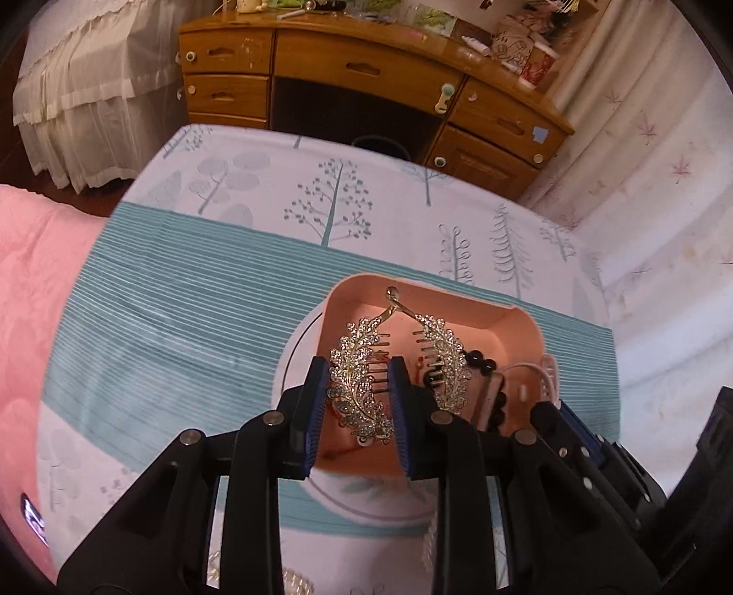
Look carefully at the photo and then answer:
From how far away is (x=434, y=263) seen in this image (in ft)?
0.864

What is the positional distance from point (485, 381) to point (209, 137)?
40.8cm

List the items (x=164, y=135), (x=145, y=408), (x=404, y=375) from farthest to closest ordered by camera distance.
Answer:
(x=164, y=135), (x=145, y=408), (x=404, y=375)

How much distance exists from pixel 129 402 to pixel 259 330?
127mm

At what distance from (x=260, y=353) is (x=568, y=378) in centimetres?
31.3

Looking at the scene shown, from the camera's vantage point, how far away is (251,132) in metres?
0.302

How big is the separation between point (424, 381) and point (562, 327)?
0.666 feet

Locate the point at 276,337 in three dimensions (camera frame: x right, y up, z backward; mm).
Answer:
(-62, -37, -202)

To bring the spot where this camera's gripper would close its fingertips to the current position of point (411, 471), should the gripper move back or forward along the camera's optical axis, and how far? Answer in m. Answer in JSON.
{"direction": "back", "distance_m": 0.067}

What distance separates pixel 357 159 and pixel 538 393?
1.008ft

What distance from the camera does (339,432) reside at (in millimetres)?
174

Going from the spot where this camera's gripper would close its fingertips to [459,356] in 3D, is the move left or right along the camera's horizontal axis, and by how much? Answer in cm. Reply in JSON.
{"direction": "right", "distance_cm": 5.1}

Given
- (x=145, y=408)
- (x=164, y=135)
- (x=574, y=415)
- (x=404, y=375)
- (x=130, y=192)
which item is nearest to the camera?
(x=404, y=375)

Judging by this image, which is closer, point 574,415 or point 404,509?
point 574,415

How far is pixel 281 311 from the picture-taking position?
212mm

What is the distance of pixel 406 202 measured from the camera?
0.294 metres

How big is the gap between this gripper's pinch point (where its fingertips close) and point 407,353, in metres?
0.094

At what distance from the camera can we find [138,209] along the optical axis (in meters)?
0.221

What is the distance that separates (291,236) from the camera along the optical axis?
244mm

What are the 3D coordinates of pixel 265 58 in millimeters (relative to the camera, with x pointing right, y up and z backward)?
(-255, 624, -544)

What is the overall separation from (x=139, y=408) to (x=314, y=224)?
0.726 feet

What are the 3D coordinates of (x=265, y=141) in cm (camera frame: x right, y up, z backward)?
(-11.5, 17.9, -29.8)

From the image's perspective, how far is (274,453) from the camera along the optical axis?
6.6 cm

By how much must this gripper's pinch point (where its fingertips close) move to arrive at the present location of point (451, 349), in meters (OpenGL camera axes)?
(0.046, 0.004, -0.003)

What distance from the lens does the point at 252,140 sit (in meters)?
0.294

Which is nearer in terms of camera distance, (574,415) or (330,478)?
(574,415)

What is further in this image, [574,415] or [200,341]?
[200,341]
